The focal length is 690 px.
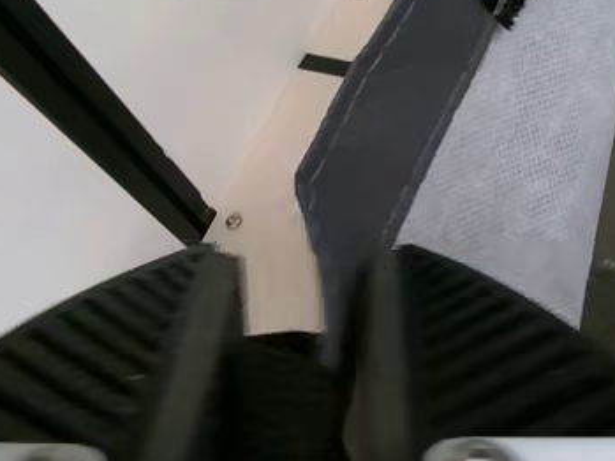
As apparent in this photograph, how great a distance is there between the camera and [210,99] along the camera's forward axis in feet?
1.74

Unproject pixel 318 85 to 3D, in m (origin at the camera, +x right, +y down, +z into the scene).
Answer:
(0.010, -0.130, 0.609)

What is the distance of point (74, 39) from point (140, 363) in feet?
1.16

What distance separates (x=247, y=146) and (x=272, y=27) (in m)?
0.10

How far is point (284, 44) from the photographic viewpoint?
0.59 meters

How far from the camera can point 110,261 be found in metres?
0.49

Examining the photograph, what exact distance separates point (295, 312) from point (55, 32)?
0.25 metres

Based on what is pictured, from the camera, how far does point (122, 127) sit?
45.2 centimetres

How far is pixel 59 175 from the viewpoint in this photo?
1.391 feet

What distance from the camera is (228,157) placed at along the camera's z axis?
572 mm

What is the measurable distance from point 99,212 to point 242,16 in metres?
0.19

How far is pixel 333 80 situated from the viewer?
60.6 centimetres

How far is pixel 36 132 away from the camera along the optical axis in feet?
1.31

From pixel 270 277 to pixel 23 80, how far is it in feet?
0.77

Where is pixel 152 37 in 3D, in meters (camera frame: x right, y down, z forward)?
(-0.102, -0.128, 0.456)

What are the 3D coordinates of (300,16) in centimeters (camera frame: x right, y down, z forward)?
(-0.6, -19.0, 60.3)

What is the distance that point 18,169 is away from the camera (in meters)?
0.40
